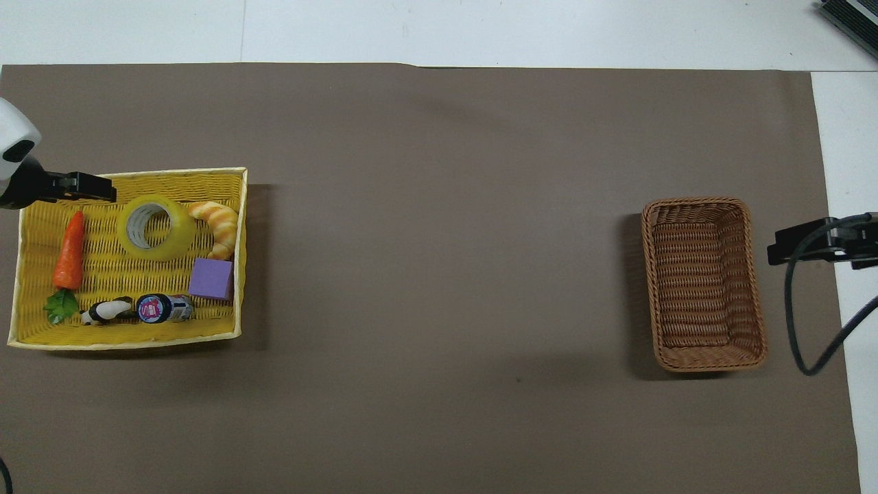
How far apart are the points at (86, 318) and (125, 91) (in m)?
0.444
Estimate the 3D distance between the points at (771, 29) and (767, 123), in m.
0.203
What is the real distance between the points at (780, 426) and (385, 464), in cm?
71.0
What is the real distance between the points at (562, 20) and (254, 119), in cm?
64.7
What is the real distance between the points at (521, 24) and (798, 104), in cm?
57.1
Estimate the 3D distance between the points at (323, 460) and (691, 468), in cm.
65.0
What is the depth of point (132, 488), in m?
0.803
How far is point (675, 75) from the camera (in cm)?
93.3
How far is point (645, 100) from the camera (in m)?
0.926
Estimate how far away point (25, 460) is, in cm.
81.1
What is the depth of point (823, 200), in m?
0.896
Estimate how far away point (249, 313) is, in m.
0.856
